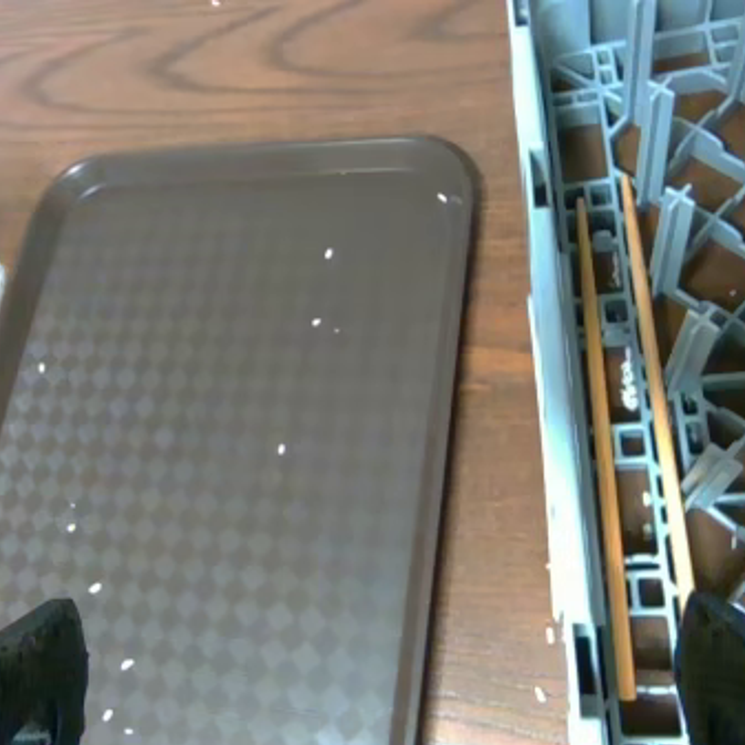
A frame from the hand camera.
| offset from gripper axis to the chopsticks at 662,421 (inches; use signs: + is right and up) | +4.9, -2.9 |
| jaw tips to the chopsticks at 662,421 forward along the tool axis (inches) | 8.6 |
